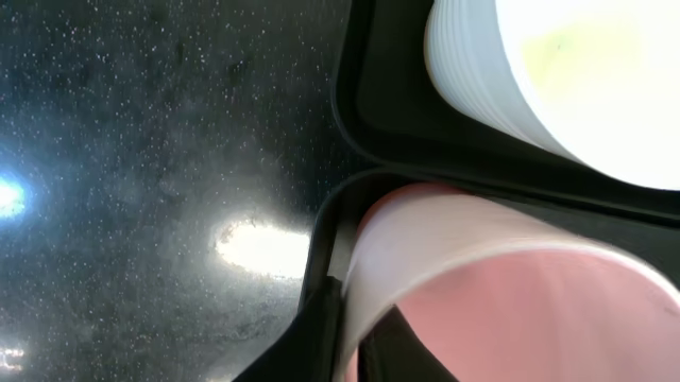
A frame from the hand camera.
If the pink cup at [532, 306] were pushed to the right in the image, would it end up nearer the photo's centre?

no

Suppose a robot drags the pink cup at [532, 306] a little to the left. Relative to the image, is that toward the centre or away from the centre?

toward the centre

